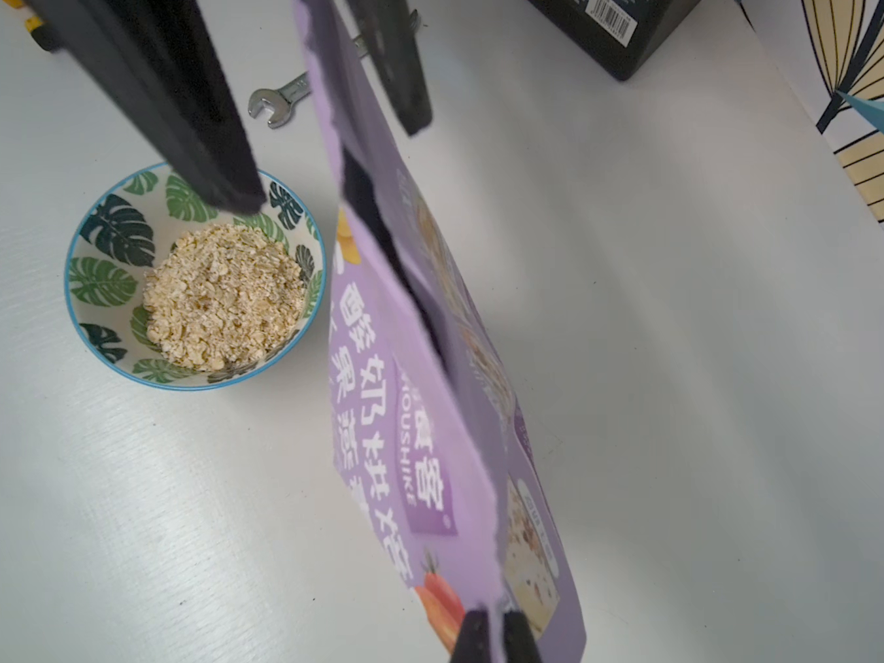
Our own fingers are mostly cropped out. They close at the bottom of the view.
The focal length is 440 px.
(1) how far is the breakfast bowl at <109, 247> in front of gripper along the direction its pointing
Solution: 6.8 inches
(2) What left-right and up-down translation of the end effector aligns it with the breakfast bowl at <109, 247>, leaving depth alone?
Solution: 8.1 inches left, 1.7 inches up
